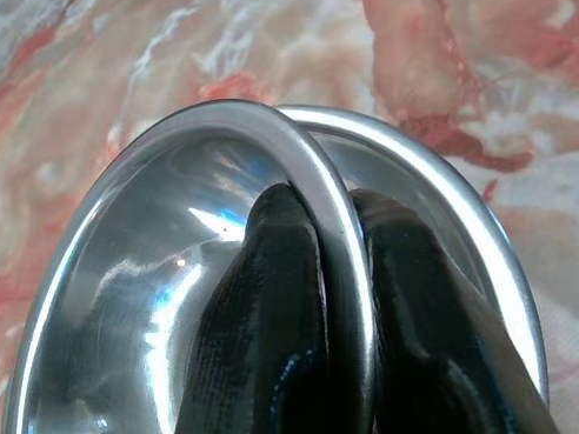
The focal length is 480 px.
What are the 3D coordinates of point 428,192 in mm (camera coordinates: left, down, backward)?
(-37, -7, -131)

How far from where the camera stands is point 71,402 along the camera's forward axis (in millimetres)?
147

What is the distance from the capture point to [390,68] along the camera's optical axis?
22.0 centimetres

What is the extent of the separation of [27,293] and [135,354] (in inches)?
5.73

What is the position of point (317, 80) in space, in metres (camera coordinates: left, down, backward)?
(-0.013, -0.068, -0.237)

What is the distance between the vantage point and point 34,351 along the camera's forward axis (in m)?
0.151

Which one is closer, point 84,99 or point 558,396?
point 558,396

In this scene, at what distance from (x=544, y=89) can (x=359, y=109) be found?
2.82 inches

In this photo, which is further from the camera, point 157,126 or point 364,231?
point 157,126

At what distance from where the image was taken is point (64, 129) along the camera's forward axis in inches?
13.05

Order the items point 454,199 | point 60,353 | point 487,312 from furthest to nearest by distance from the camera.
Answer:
point 60,353, point 454,199, point 487,312

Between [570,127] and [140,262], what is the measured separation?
6.15 inches

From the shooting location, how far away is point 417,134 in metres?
0.196

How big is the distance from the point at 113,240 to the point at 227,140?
0.213 feet

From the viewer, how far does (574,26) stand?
0.190m

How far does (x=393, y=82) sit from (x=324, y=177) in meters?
0.147

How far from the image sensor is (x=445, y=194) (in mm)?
128

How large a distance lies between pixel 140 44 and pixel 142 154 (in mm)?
227

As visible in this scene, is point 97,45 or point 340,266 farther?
point 97,45

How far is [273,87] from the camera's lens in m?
0.249

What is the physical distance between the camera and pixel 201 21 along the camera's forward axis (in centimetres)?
31.4

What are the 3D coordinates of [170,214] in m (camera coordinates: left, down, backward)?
(0.040, -0.001, -0.155)

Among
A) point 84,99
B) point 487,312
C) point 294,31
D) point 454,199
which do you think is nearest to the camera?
point 487,312
